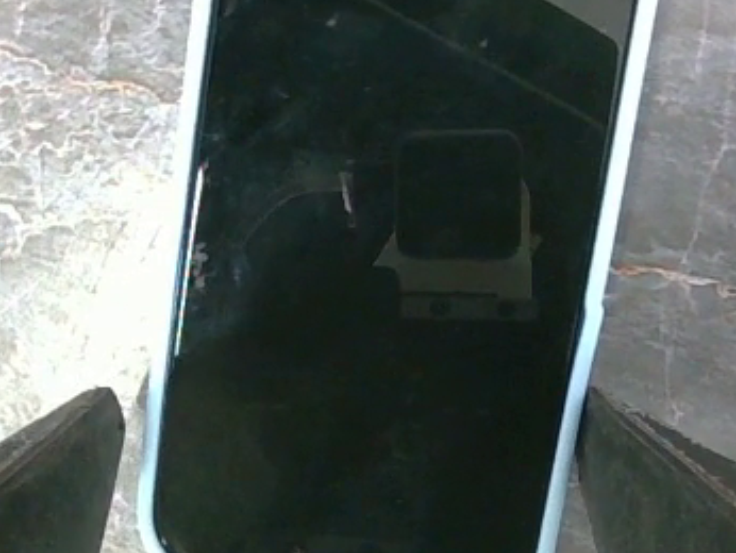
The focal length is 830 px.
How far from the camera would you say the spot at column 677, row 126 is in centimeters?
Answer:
about 14.7 cm
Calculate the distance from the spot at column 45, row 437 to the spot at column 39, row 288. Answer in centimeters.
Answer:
about 5.0 cm
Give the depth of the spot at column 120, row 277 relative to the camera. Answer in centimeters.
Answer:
about 15.9 cm
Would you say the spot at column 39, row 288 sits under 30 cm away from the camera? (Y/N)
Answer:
Y
